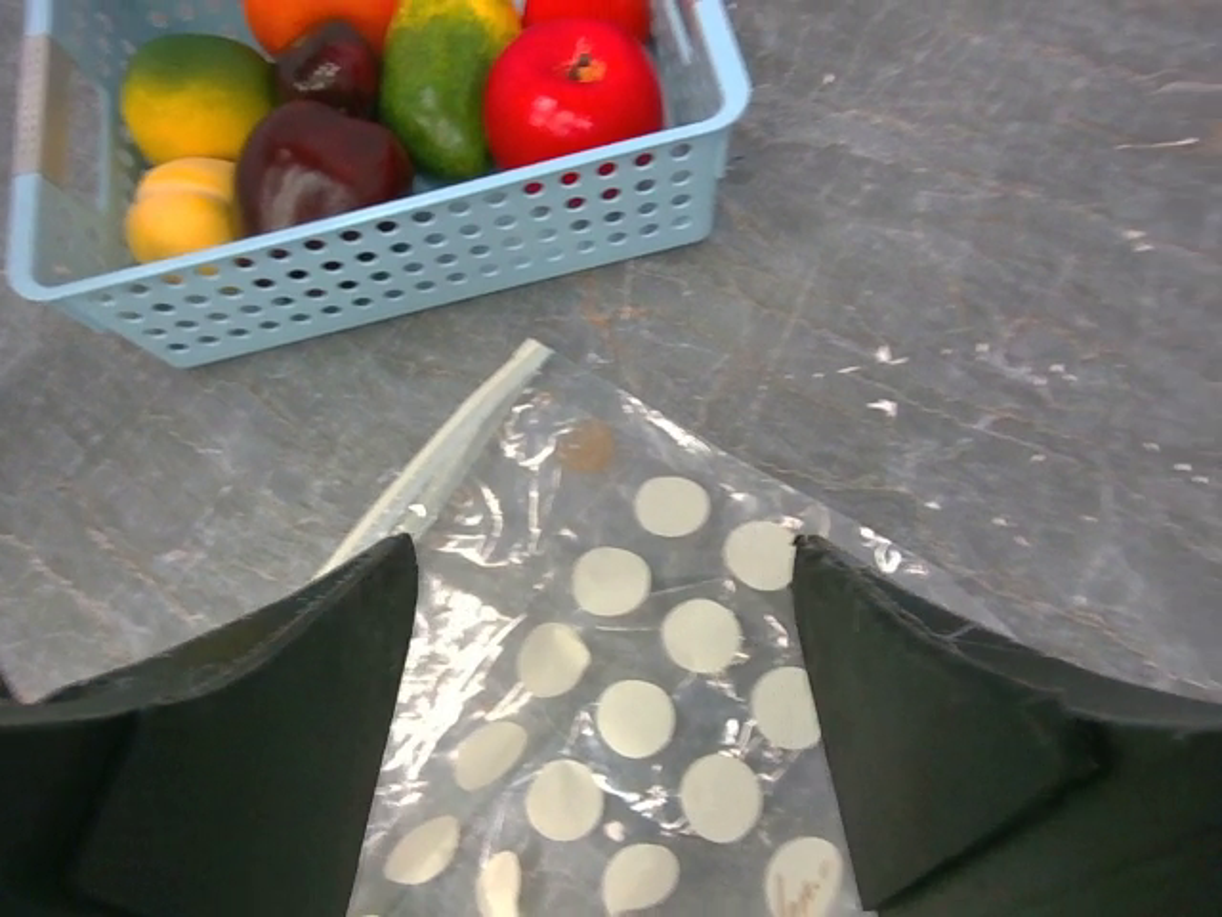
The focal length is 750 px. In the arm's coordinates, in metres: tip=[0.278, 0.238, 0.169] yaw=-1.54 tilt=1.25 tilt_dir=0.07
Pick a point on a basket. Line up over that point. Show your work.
Basket: at (503, 230)
Where the gripper would land: (644, 639)
Gap right in the picture: about -0.053 m
Gap up in the picture: about 0.161 m
Picture right, in the arm's axes = (cos(yaw), sin(yaw)) = (cos(-1.54), sin(-1.54)) = (0.031, -1.000)
Picture up, in the arm's axes = (-sin(yaw), cos(yaw)) = (1.000, 0.031)
Move = gap right * picture right + gap up * picture up = -0.053 * (0.031, -1.000) + 0.161 * (1.000, 0.031) = (0.159, 0.058) m
New position = tip + move = (0.278, 0.238) + (0.159, 0.058) = (0.437, 0.296) m
Length of the move = sqrt(0.159^2 + 0.058^2) = 0.169 m
Already lined up (within 0.02 m)? 0.169 >= 0.02, so no
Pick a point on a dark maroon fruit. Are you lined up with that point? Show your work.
Dark maroon fruit: at (329, 67)
Where the gripper would land: (644, 639)
Gap right in the picture: about -0.135 m
Gap up in the picture: about 0.246 m
Picture right, in the arm's axes = (cos(yaw), sin(yaw)) = (cos(-1.54), sin(-1.54)) = (0.031, -1.000)
Picture up, in the arm's axes = (-sin(yaw), cos(yaw)) = (1.000, 0.031)
Move = gap right * picture right + gap up * picture up = -0.135 * (0.031, -1.000) + 0.246 * (1.000, 0.031) = (0.242, 0.143) m
New position = tip + move = (0.278, 0.238) + (0.242, 0.143) = (0.520, 0.381) m
Length of the move = sqrt(0.242^2 + 0.143^2) = 0.281 m
Lined up (within 0.02 m)? 0.281 >= 0.02, so no
